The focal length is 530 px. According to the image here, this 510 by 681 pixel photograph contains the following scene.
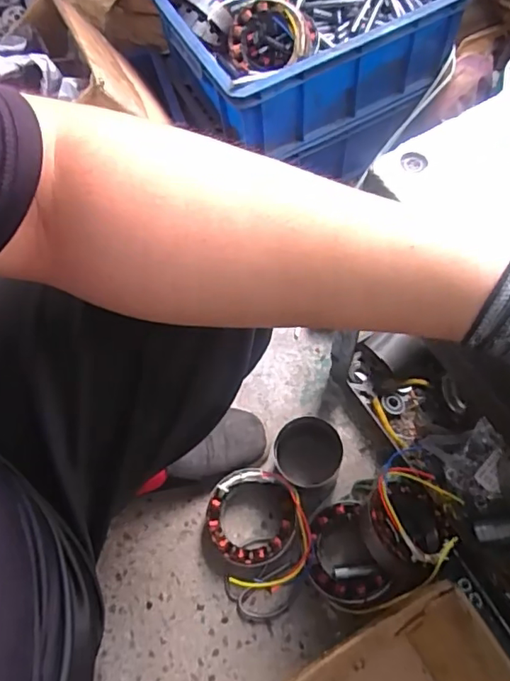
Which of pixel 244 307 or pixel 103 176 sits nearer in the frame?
pixel 103 176

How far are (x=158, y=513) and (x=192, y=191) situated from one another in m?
0.593

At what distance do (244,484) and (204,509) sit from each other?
63mm

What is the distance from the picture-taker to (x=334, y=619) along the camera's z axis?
2.199 ft

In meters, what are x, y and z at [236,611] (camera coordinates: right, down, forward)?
(-0.022, 0.344, 0.697)

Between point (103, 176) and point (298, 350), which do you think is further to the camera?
point (298, 350)

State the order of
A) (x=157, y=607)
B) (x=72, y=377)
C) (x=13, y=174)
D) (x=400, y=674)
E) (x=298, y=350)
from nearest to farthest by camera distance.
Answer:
(x=13, y=174) → (x=72, y=377) → (x=400, y=674) → (x=157, y=607) → (x=298, y=350)

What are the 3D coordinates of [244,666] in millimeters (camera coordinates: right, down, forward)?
(-12, 398, 673)

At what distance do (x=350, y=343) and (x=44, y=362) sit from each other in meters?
0.412

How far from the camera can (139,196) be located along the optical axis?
0.254 meters

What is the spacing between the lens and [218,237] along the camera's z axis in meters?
0.253

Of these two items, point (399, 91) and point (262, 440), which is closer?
point (262, 440)

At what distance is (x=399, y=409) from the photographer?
0.769 metres

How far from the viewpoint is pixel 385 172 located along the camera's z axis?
0.416 m

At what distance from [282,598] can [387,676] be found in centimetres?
14.8

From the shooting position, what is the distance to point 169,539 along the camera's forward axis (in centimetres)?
73.7

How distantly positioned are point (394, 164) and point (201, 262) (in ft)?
0.758

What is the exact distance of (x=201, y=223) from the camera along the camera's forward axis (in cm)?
25.3

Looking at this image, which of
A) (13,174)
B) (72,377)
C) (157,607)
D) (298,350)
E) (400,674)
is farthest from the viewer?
(298,350)

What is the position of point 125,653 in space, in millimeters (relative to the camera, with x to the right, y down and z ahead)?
(-160, 387, 687)

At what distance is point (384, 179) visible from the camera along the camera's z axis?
1.373ft

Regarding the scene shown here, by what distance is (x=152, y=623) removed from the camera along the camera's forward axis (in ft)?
2.297

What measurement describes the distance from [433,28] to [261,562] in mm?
787
